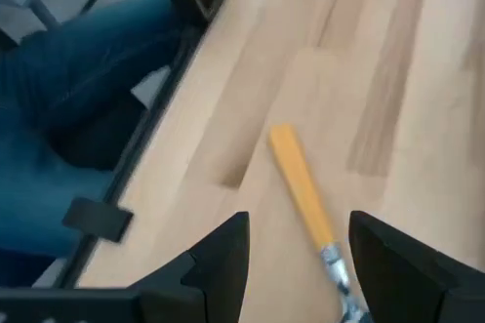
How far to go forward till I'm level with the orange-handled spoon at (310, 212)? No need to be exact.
roughly 3 in
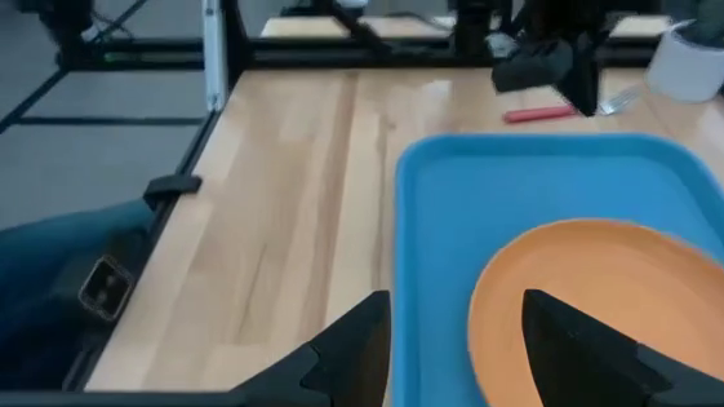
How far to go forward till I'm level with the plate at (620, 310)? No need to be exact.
roughly 9 in
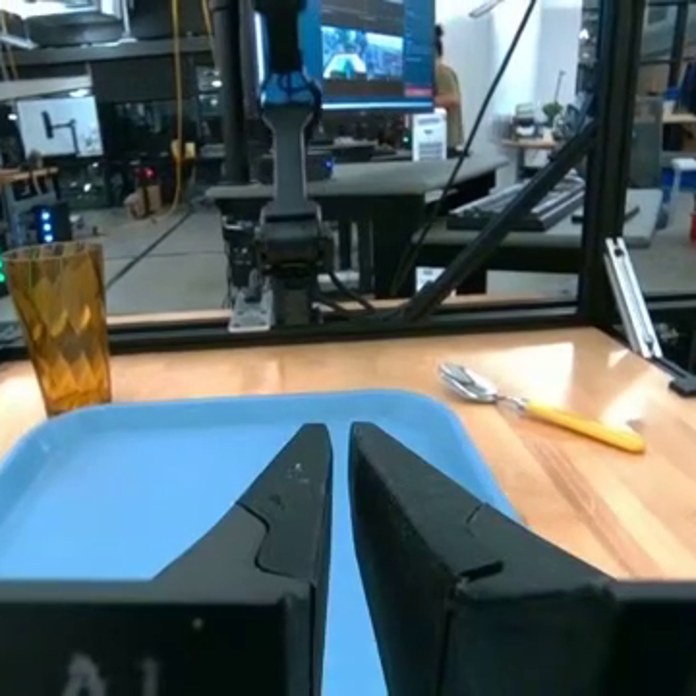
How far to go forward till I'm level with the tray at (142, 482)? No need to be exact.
roughly 13 in
